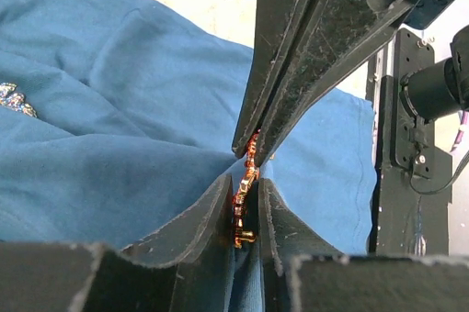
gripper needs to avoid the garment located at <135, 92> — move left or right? right
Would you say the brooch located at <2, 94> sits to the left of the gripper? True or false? True.
